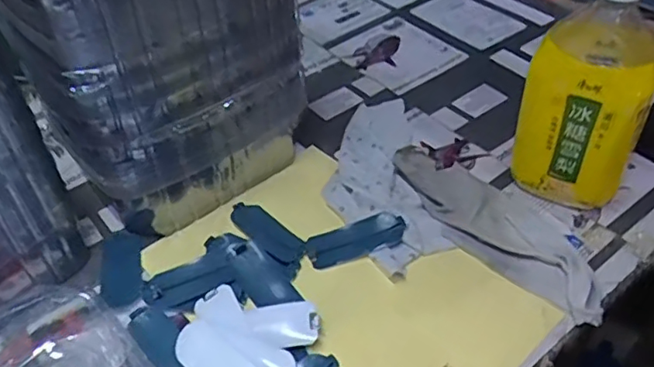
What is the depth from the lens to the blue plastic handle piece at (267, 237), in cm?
50.4
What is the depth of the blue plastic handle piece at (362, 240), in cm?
48.8
